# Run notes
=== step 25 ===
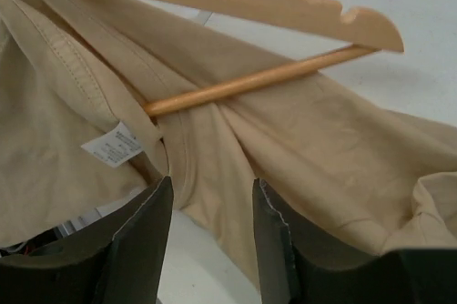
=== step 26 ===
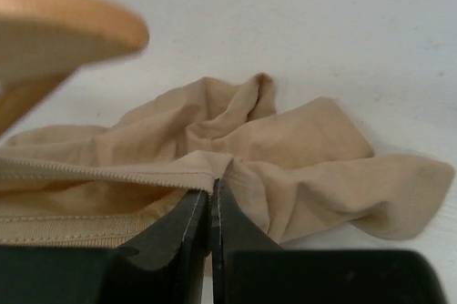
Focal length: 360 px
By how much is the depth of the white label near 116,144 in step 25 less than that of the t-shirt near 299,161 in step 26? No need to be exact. 4 cm
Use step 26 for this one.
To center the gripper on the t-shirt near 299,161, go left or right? Right
